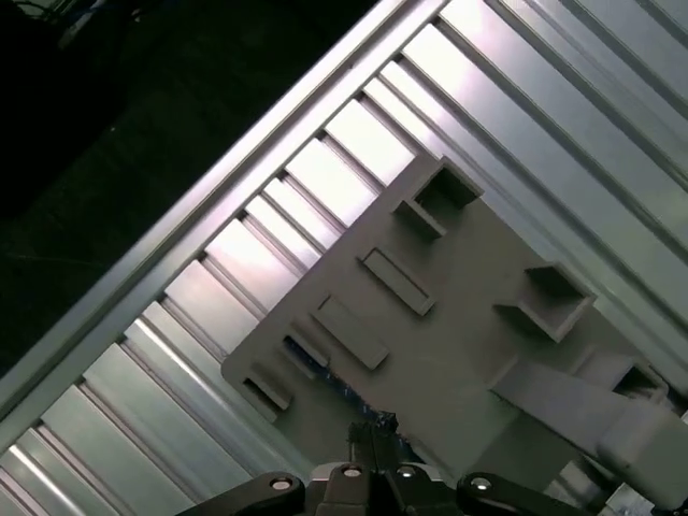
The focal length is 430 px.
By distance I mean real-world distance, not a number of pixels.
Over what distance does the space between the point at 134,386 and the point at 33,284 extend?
103.6 cm

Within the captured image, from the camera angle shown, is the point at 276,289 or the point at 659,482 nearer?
the point at 659,482

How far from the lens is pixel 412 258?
0.29 m

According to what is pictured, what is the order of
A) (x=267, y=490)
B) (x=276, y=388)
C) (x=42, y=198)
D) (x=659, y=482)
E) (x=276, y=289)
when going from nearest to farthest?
(x=267, y=490) → (x=659, y=482) → (x=276, y=388) → (x=276, y=289) → (x=42, y=198)

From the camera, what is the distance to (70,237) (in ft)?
3.56

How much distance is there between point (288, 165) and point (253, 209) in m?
0.04

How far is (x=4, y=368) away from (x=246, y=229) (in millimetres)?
1167

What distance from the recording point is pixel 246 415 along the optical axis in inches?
11.30

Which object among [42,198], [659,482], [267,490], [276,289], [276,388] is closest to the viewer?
[267,490]

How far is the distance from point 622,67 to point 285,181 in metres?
0.26

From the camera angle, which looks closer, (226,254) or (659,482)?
(659,482)

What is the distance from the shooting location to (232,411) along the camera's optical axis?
0.943ft

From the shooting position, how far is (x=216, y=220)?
0.29m

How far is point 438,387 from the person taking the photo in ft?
0.94

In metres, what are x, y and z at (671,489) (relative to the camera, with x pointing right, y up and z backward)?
(0.115, -0.080, -0.148)

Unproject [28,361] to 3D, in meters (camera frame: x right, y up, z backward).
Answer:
(-0.213, -0.067, -0.284)

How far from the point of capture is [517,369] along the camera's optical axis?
10.83 inches

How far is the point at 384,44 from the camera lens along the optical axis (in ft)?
1.00

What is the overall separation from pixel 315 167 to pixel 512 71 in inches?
6.25

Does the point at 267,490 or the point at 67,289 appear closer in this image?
the point at 267,490

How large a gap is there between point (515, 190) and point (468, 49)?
0.11 metres

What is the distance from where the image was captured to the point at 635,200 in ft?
0.99

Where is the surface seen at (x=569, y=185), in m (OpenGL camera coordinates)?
(0.160, 0.055, -0.301)
